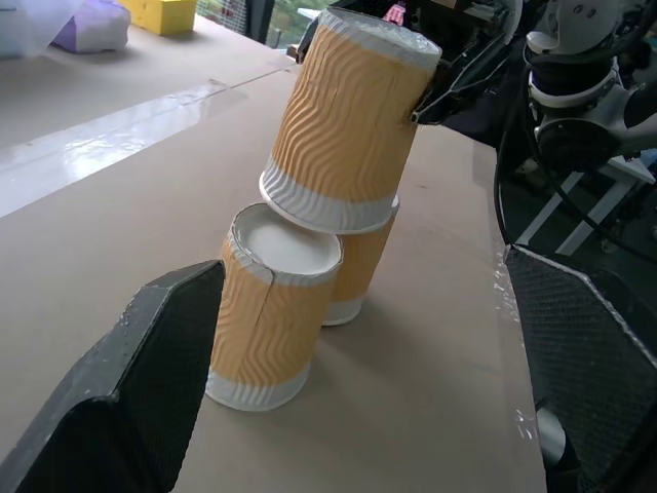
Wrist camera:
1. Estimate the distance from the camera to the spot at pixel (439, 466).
about 210 mm
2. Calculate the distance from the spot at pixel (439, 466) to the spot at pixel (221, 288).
about 174 mm
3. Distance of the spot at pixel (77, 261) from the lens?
about 233 mm
